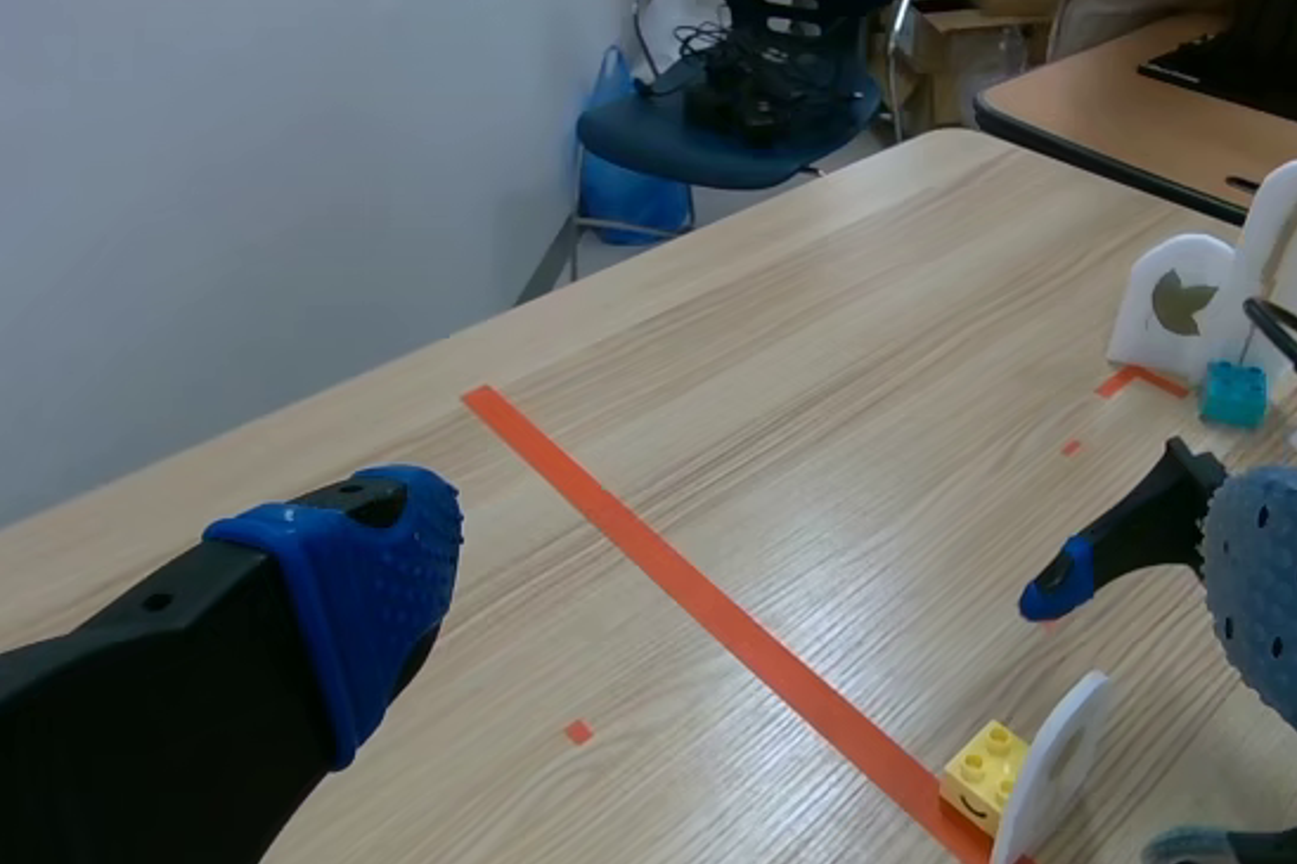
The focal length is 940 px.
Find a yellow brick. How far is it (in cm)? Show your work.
Pixel: (981, 777)
Opposite edges: (964, 810), (1016, 737)
Apparent span = sqrt((1016 - 964)**2 + (810 - 737)**2) = 90 px
Actual span ~ 3.4 cm
Depth = focal length * actual span / apparent span = 940 * 3.4 / 90 = 35.5 cm
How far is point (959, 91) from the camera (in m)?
2.302
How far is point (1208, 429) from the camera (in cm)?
53.1
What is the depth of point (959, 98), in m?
2.318
